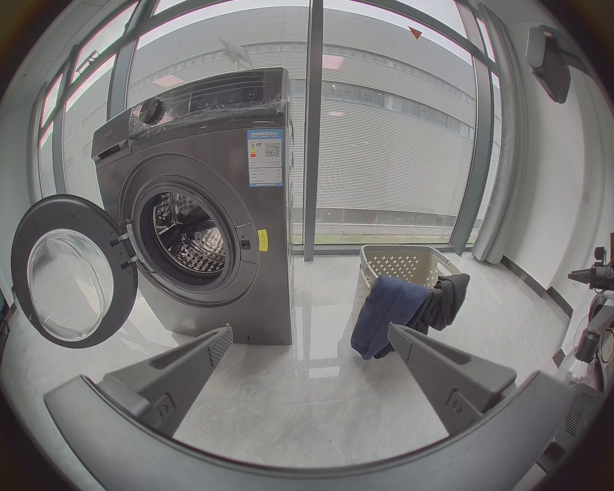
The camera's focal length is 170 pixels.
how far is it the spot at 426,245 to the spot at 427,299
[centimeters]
It comes to 119.1 cm.
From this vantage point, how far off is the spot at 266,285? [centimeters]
I'd estimate 43.8 cm.
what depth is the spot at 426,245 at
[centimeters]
135.4 cm or so.
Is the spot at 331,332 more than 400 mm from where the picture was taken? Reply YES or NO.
YES
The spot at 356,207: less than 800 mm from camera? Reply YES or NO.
NO
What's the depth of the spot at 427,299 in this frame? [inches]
The camera is 17.1 in from the spot at 427,299.
